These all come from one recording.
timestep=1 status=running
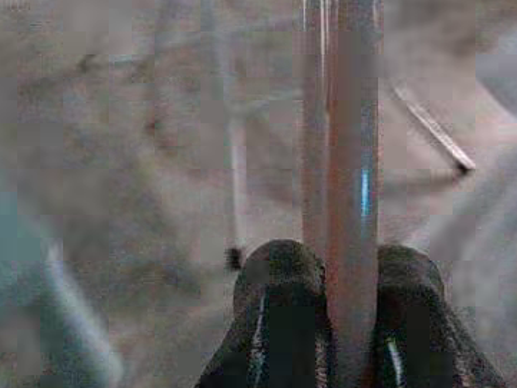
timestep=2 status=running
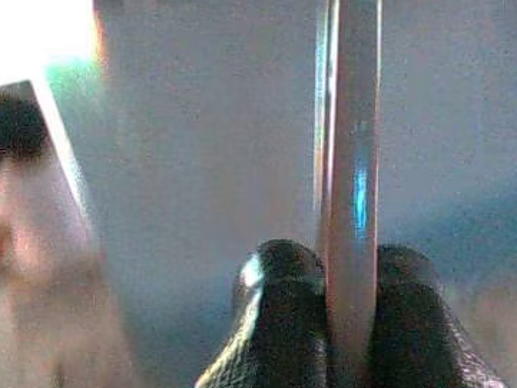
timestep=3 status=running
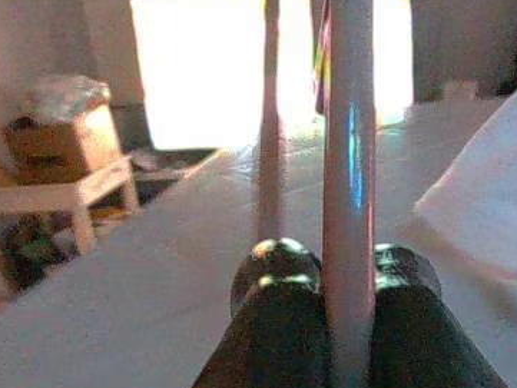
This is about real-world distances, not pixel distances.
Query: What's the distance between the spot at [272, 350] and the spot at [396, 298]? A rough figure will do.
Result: 2 centimetres.
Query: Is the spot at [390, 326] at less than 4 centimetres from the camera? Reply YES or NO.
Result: NO.
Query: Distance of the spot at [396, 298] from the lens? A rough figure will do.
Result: 7 centimetres.
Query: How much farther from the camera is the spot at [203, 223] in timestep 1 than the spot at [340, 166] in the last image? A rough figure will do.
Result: 87 centimetres.
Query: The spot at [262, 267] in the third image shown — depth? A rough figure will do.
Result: 8 centimetres.
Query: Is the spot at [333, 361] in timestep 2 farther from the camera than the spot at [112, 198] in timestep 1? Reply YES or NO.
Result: NO.
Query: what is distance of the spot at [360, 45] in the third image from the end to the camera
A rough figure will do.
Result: 7 centimetres.
